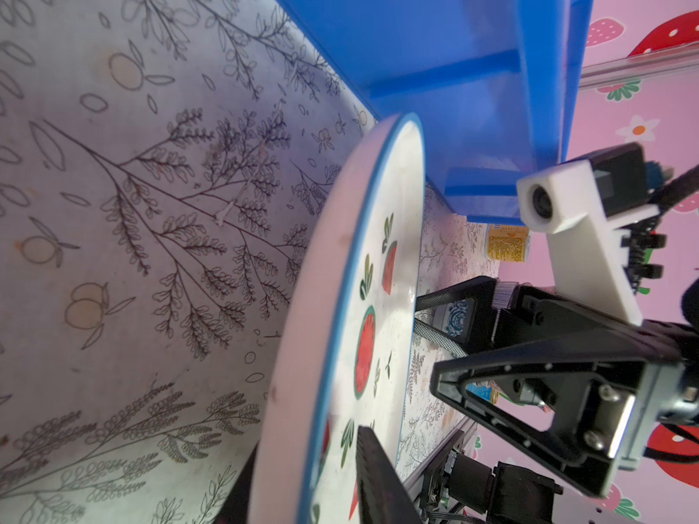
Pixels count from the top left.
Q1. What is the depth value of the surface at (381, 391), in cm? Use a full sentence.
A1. Along the camera's viewing axis, the surface at (381, 391) is 17.7 cm out.

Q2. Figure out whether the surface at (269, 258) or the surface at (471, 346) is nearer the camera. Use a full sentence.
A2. Weighing the surface at (471, 346) against the surface at (269, 258) for camera distance, the nearer is the surface at (269, 258).

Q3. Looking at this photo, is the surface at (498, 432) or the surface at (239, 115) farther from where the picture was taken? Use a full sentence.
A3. Comparing the surface at (498, 432) with the surface at (239, 115), the object at greater depth is the surface at (498, 432).

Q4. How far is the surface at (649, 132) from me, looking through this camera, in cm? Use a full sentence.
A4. Along the camera's viewing axis, the surface at (649, 132) is 68.3 cm out.

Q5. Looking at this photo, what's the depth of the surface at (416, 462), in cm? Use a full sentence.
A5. By my estimate, the surface at (416, 462) is 37.7 cm from the camera.

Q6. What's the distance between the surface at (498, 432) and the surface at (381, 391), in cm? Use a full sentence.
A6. As the crow flies, the surface at (498, 432) to the surface at (381, 391) is 6.2 cm.

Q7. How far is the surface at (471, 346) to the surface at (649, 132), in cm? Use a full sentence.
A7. The segment joining the surface at (471, 346) and the surface at (649, 132) has a length of 74.7 cm.

